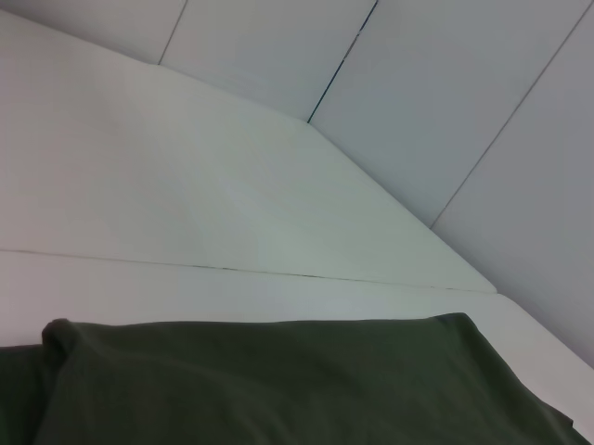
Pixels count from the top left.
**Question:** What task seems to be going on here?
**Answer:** It may be handling or folding a piece of clothing, though no action is clearly visible.

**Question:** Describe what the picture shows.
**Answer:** A dark green piece of fabric, possibly a shirt, lies along the bottom of the view on a plain white surface, with pale grey panels behind it.

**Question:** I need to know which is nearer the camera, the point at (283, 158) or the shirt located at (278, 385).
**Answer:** Going with the shirt located at (278, 385).

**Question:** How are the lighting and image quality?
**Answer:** The lighting is soft and rather dim, and the image looks slightly soft with little fine detail.

